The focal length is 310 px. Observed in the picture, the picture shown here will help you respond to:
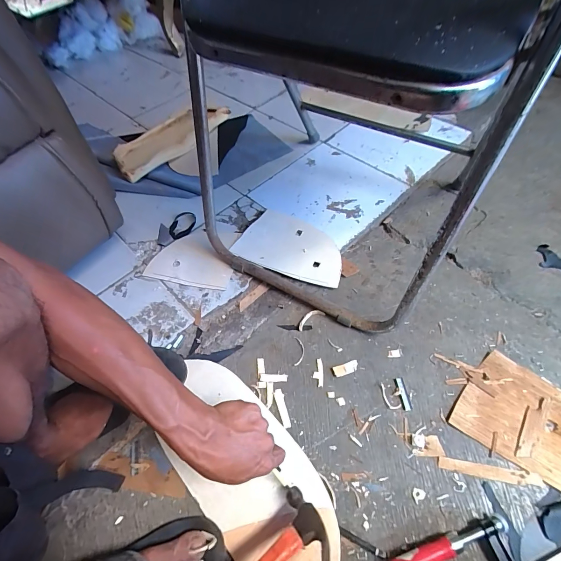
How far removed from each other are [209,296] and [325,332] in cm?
24.2

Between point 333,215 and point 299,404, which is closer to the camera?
point 299,404

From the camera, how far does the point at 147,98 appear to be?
1.09 meters

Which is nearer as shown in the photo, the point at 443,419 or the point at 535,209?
the point at 443,419

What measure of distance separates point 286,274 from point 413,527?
0.45m

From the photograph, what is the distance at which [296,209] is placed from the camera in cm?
76.7

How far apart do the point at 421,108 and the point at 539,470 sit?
0.50 meters

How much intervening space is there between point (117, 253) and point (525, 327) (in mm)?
843

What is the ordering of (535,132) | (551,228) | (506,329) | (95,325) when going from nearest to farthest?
(95,325) → (506,329) → (551,228) → (535,132)

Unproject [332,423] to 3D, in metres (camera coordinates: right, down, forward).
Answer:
(0.083, 0.227, 0.499)

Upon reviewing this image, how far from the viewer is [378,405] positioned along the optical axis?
50.8cm

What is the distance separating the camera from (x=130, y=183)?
83.2 centimetres

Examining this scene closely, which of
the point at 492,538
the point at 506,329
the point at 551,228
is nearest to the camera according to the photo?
the point at 492,538

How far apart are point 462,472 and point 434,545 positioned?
0.342 feet

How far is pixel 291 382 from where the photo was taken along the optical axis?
21.35 inches

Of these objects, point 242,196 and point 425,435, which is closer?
point 425,435

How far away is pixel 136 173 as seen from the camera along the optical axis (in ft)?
2.70

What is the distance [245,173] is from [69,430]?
2.236 feet

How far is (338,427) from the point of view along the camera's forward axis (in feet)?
1.62

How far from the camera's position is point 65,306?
0.31m

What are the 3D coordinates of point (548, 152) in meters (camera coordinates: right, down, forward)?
(0.712, -0.340, 0.835)

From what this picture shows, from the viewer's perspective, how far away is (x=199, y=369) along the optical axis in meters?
0.56

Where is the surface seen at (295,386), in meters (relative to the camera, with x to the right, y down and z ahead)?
(0.026, 0.182, 0.538)
